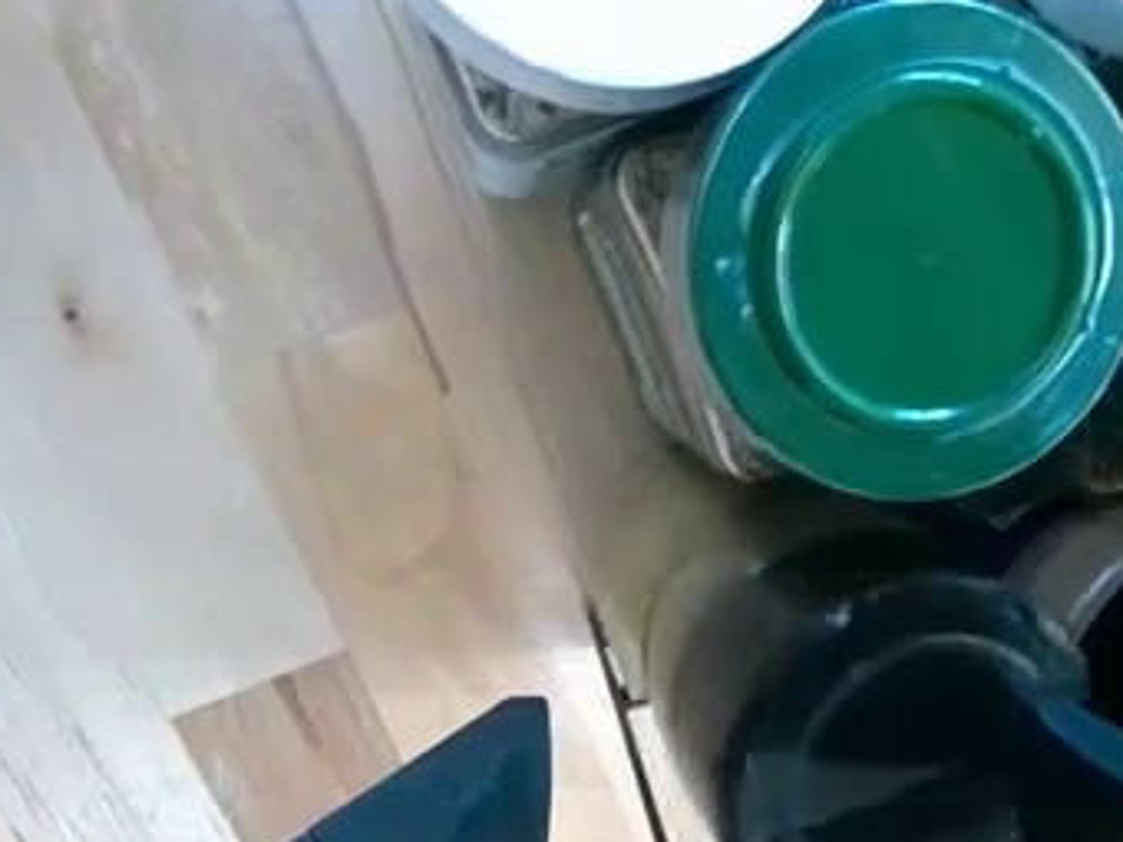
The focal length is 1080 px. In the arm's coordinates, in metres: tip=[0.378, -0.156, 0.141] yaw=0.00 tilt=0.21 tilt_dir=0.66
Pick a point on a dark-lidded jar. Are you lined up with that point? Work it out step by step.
Dark-lidded jar: pixel (896, 784)
Going straight down, the gripper lands at: (794, 739)
Offset right in the picture ≈ 0.011 m
Offset up in the picture ≈ -0.005 m
Picture right, in the arm's axes = (cos(yaw), sin(yaw)) = (cos(0.00), sin(0.00)) = (1.000, 0.000)
Picture up, in the arm's axes = (-sin(yaw), cos(yaw)) = (0.000, 1.000)
Move = offset right × picture right + offset up × picture up = 0.011 × (1.000, 0.000) + (-0.005) × (0.000, 1.000) = (0.011, -0.005) m
Goal = tip + move = (0.378, -0.156) + (0.011, -0.005) = (0.389, -0.161) m
Length of the move = √(0.011² + (-0.005)²) = 0.012 m
Lined up (within 0.02 m)? 0.012 < 0.02, so yes
